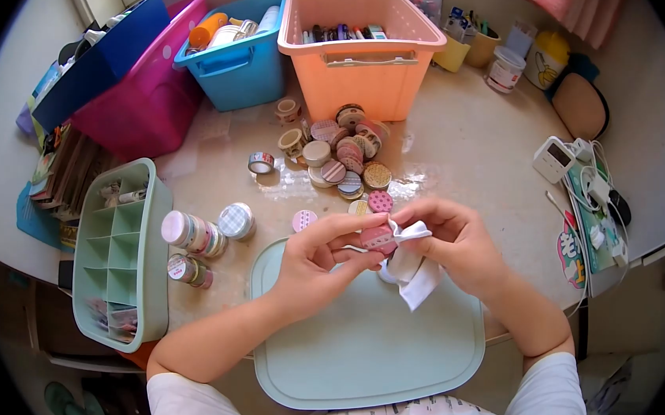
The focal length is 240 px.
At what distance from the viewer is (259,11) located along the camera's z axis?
37.2cm

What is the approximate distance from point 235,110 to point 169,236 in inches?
11.65

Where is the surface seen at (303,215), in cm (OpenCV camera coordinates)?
(-3.9, 1.1, 33.2)

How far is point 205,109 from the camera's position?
0.442 metres

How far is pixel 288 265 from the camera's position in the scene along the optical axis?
220 millimetres

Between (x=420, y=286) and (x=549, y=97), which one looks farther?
(x=549, y=97)

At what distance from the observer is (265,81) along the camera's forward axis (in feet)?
1.207

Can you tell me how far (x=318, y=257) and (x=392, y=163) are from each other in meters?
0.203

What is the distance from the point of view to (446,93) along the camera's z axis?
16.76 inches

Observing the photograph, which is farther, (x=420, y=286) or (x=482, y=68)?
(x=482, y=68)

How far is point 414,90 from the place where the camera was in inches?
12.76

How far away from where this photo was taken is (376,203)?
32.8 cm

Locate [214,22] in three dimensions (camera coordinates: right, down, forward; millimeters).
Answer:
(-231, -352, 321)

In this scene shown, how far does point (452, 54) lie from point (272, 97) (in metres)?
0.407

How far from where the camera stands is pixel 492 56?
0.403 m

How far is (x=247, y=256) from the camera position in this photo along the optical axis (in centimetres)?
31.8

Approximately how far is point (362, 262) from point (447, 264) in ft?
0.262

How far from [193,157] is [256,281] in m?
0.263

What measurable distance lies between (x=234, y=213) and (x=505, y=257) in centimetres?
39.4

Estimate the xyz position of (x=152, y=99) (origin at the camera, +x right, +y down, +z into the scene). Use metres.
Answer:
(-0.291, -0.170, 0.280)
